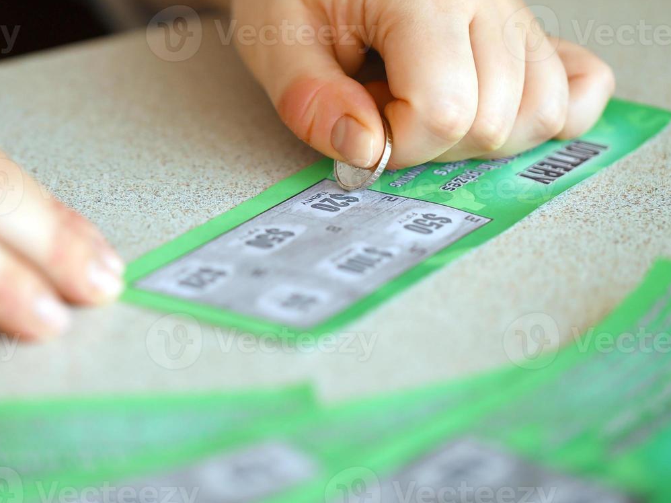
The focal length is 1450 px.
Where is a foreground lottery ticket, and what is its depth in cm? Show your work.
Pixel: (365, 234)
Endpoints: (124, 297), (669, 119)
Apparent size = sqrt((669 - 124)^2 + (297 - 119)^2) = 573 px
Physical size: about 13.6 cm
Distance from the camera = focal length * physical size / apparent size = 1450 * 13.6 / 573 = 34.4 cm
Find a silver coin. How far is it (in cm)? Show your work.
Pixel: (362, 173)
Endpoints: (342, 187), (392, 143)
Apparent size = sqrt((392 - 342)^2 + (187 - 143)^2) = 67 px
Physical size: about 1.7 cm
Distance from the camera = focal length * physical size / apparent size = 1450 * 1.7 / 67 = 36.8 cm
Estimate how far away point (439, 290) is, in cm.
32.4
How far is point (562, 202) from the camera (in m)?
0.359
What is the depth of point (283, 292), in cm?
32.2
